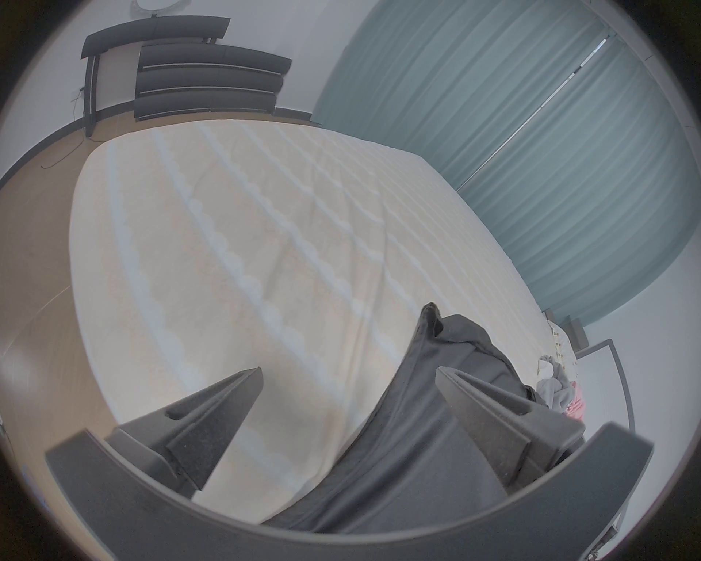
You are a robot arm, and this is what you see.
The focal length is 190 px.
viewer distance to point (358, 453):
0.113 m
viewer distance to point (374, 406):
0.150 m
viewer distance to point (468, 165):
1.124 m
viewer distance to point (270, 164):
0.246 m
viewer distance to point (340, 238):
0.236 m
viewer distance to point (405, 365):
0.186 m
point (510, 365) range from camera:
0.310 m
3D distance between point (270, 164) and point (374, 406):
0.335 m
